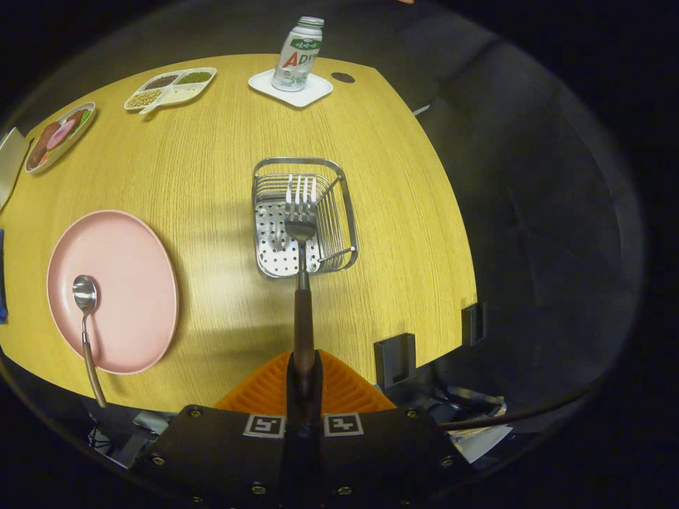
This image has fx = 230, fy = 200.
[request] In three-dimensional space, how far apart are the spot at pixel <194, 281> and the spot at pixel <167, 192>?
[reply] approximately 13.7 centimeters
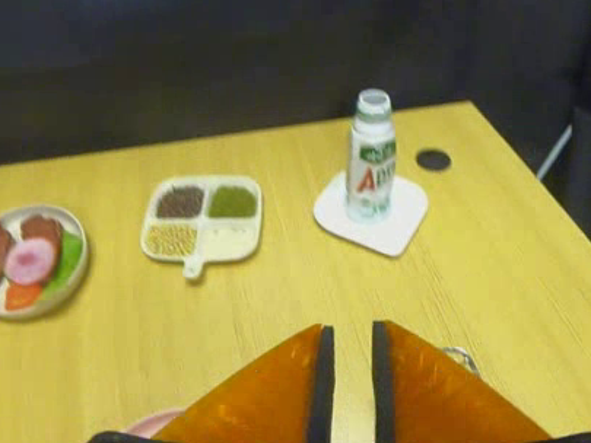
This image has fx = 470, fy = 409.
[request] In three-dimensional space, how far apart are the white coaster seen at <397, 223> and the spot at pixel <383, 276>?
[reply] approximately 10.1 centimeters
